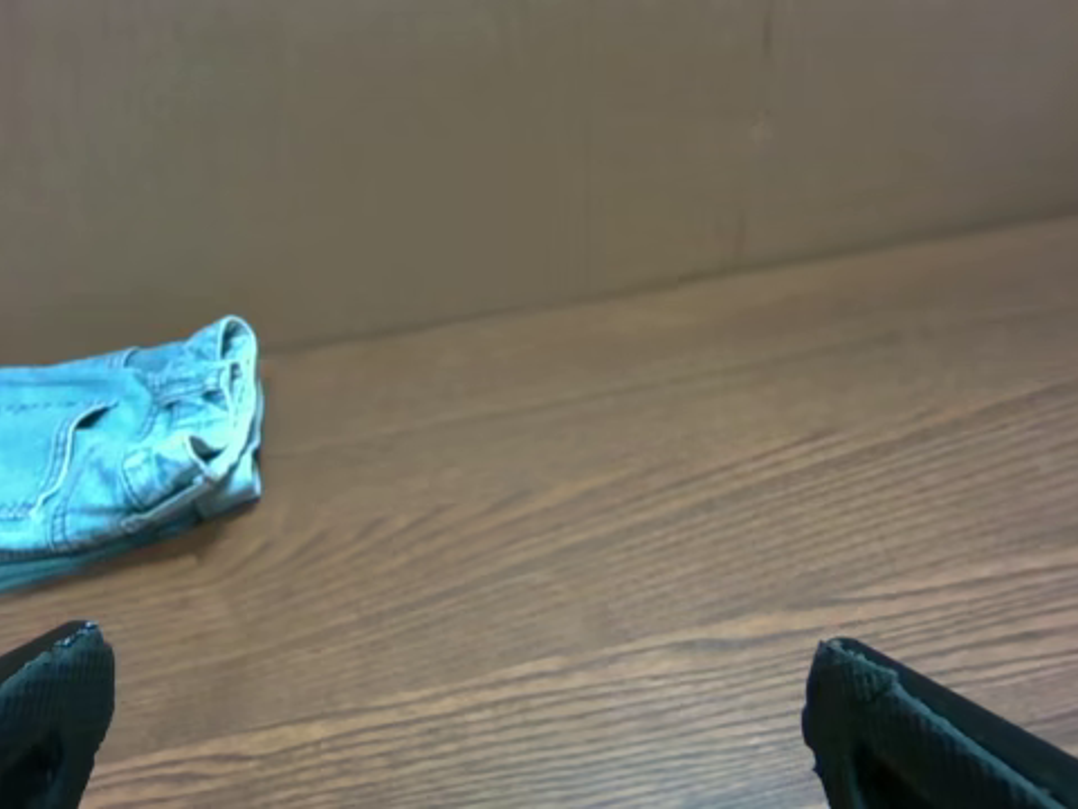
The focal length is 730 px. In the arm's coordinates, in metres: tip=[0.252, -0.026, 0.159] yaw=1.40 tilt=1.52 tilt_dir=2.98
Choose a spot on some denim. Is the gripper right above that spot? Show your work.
Denim: at (16, 470)
Spot straight below the gripper: below the picture
Error right in the picture: about -0.273 m
Error up in the picture: about 0.280 m
Picture right, in the arm's axes = (cos(yaw), sin(yaw)) = (cos(1.40), sin(1.40)) = (0.170, 0.985)
Picture up, in the arm's axes = (-sin(yaw), cos(yaw)) = (-0.985, 0.170)
Move = error right * picture right + error up * picture up = -0.273 * (0.170, 0.985) + 0.280 * (-0.985, 0.170) = (-0.322, -0.221) m
Target = tip + move = (0.252, -0.026) + (-0.322, -0.221) = (-0.070, -0.247) m
Distance to move = sqrt((-0.322)^2 + (-0.221)^2) = 0.391 m
Lined up (within 0.02 m)? 0.391 >= 0.02, so no
